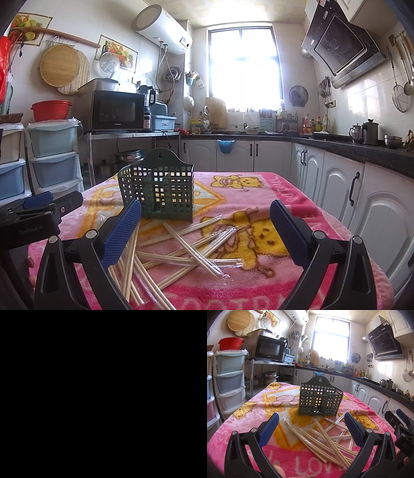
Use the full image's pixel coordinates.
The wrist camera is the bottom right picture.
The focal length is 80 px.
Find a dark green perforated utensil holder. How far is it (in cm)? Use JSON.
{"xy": [320, 398], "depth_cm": 31.9}
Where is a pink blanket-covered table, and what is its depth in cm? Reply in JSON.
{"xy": [246, 420], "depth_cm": 20.4}
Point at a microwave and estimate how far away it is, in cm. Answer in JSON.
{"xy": [269, 348], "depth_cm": 69.1}
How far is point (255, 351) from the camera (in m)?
0.58
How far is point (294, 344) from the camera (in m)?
1.75
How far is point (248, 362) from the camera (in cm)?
55.8
